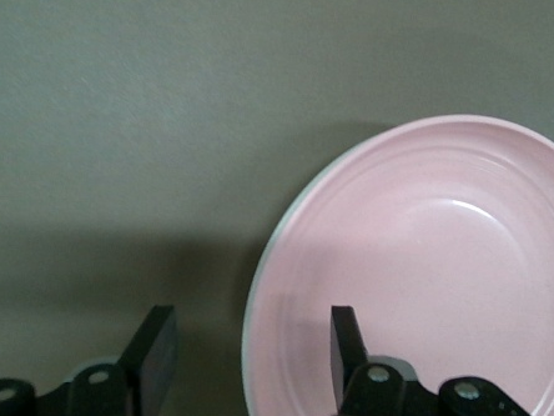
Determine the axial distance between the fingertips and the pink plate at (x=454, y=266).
approx. 0.078 m
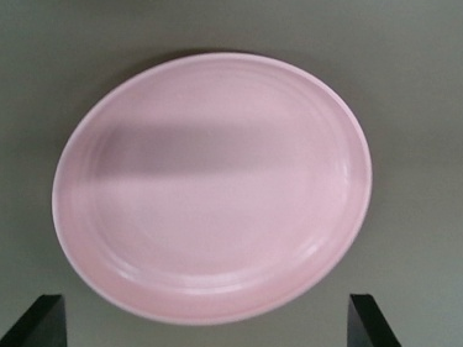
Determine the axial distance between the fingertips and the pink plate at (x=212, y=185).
approx. 0.157 m
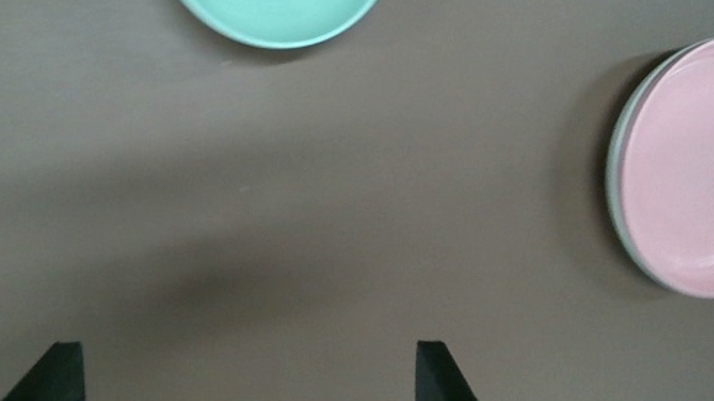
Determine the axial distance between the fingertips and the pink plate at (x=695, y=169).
approx. 0.272 m
